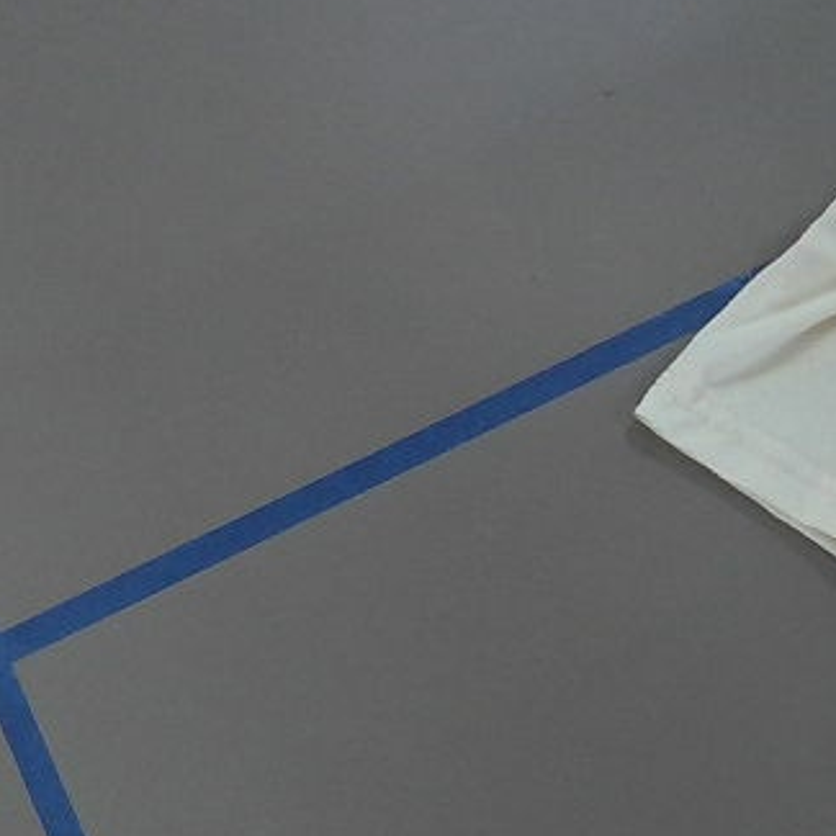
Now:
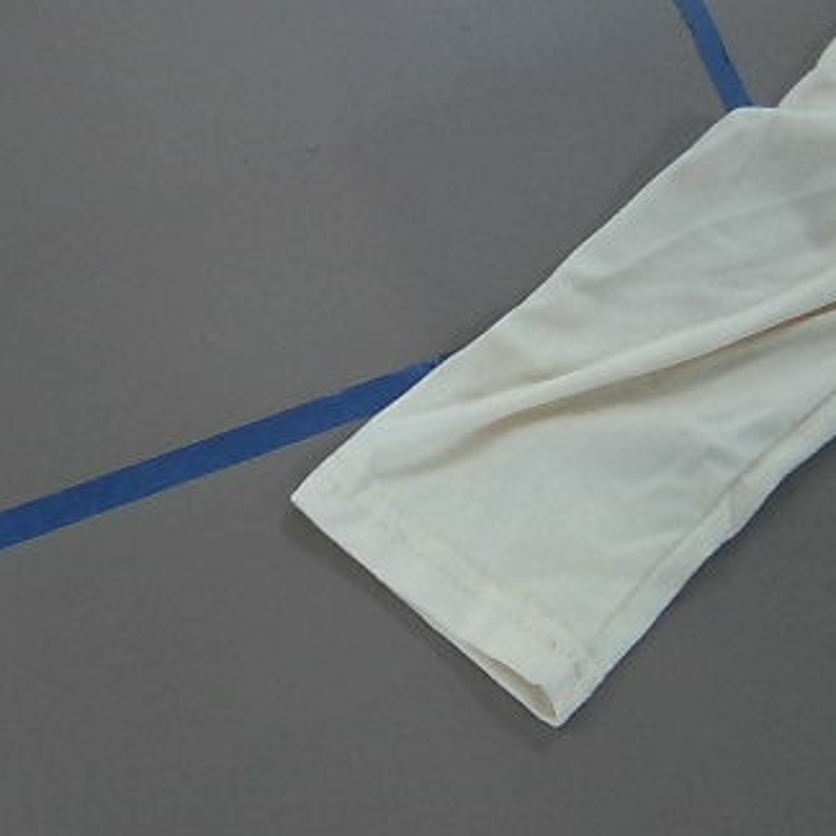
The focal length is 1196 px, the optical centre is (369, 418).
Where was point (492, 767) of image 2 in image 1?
out of view
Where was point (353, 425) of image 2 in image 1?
[681, 342]
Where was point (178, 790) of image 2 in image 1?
[569, 675]
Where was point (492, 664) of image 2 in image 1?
[835, 546]
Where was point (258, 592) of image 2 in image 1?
[615, 499]
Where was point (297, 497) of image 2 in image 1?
[639, 412]
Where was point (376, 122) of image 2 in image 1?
[667, 59]
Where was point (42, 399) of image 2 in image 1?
[405, 347]
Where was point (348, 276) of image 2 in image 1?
[659, 206]
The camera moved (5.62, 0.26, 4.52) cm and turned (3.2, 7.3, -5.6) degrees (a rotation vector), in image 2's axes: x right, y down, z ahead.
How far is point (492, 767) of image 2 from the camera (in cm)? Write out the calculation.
Same point in image 1: out of view, so can't triangulate
Estimated depth ≈ 33.4 cm
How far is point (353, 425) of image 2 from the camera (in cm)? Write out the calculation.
Same point in image 1: (681, 342)
Lens distortion: small
Without the rotation = (681, 342) rotated by (-3.2, -7.3, 5.6) degrees = (525, 433)
Shift in x = 525 - 353 = 172 px
Pixels from centre = 525 - 369 = 156 px
Depth = (focal length · move right - pixels from centre · move ahead) / shift = (1196 · 5.62 - 156 · 4.52) / 172 = (6721.52 - 705.12) / 172 = 6016.4 / 172 = 35.0 cm
